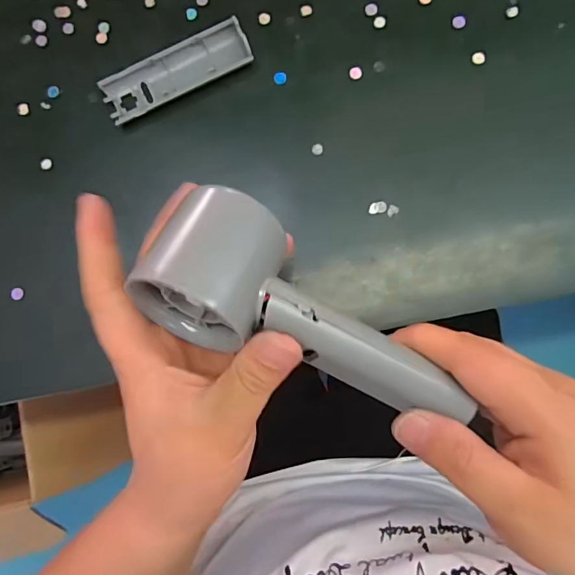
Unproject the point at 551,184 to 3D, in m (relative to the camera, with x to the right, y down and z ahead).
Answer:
(0.175, -0.068, 0.319)

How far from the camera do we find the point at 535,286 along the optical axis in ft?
0.993

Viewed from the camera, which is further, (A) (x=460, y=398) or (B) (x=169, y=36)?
(B) (x=169, y=36)

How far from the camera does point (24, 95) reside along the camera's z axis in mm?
333

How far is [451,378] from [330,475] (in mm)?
260

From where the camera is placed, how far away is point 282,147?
321mm

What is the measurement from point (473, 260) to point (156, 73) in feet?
0.821

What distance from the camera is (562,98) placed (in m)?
0.323

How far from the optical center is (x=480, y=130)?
320 millimetres

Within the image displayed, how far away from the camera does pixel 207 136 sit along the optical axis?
32.2 centimetres

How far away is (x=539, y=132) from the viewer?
1.060 feet

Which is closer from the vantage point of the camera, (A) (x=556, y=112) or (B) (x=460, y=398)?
(B) (x=460, y=398)

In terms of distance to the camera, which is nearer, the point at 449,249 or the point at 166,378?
the point at 166,378

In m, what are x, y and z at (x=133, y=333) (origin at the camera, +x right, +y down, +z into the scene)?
(-0.069, 0.021, 0.206)

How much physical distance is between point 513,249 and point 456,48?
0.472ft

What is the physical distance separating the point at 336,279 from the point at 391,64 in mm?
155

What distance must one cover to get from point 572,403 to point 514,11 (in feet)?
0.897

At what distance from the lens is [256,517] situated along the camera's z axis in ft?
1.345

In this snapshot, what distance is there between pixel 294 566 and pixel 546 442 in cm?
20.2

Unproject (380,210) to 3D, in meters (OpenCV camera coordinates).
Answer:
(0.061, -0.051, 0.313)

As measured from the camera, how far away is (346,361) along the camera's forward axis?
0.668 feet
